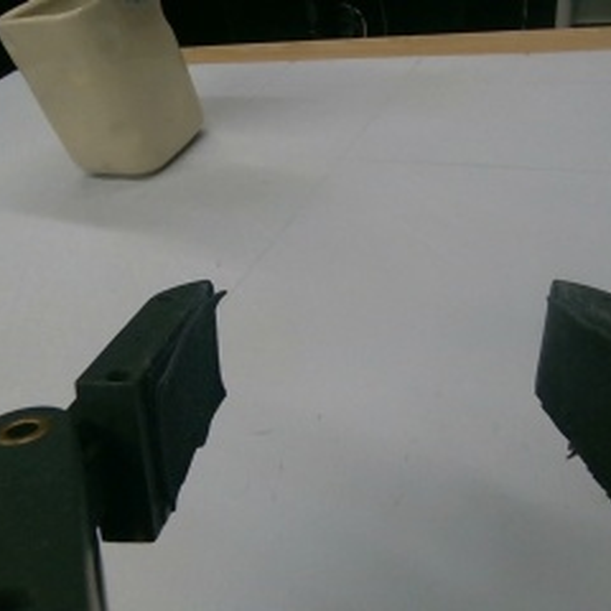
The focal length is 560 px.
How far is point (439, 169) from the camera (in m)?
0.309
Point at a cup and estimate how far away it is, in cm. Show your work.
Position in the image: (103, 82)
Edges: (44, 110), (176, 44)
Apparent size = √((176 - 44)² + (110 - 44)²) = 148 px
True size ≈ 9.5 cm
Depth = focal length · true size / apparent size = 560 · 9.5 / 148 = 35.9 cm
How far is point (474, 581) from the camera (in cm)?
15.4
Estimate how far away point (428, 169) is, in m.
0.312
